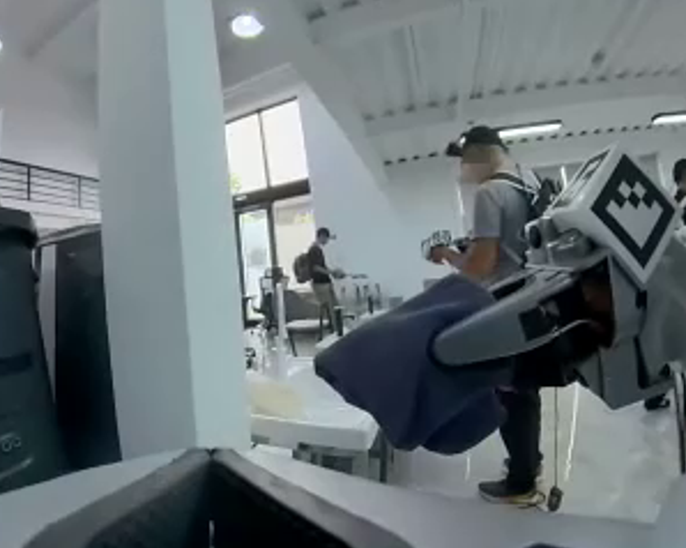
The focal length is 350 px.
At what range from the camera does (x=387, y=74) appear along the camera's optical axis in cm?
301.7

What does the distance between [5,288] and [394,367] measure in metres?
0.707

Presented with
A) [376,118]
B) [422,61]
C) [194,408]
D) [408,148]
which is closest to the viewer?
[194,408]

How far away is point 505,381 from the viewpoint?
0.823 feet

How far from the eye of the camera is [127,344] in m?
0.609

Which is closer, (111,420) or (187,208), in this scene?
(187,208)

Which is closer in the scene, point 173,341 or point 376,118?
point 173,341

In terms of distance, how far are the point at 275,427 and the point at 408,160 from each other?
16.540ft

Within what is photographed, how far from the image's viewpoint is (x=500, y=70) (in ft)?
10.273

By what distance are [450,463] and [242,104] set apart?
5.947 metres

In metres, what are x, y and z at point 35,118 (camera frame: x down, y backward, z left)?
(-2.654, -3.787, 4.639)

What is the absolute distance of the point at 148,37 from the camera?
1.927 feet

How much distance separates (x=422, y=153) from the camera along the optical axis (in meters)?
5.187

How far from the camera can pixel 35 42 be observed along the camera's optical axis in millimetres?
2910

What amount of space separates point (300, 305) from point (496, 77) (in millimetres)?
2888

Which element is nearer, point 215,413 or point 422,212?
point 215,413

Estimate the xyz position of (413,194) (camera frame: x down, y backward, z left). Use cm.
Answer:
(-113.9, -527.1, -104.4)

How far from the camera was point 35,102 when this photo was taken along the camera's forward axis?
3.721 m

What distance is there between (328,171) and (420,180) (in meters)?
1.378

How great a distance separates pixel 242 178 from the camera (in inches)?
235.25

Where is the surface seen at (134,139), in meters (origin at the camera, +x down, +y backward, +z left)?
(-0.290, -0.599, 0.408)

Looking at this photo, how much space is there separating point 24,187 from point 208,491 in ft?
21.076

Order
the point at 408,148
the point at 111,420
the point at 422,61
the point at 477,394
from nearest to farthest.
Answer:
the point at 477,394, the point at 111,420, the point at 422,61, the point at 408,148
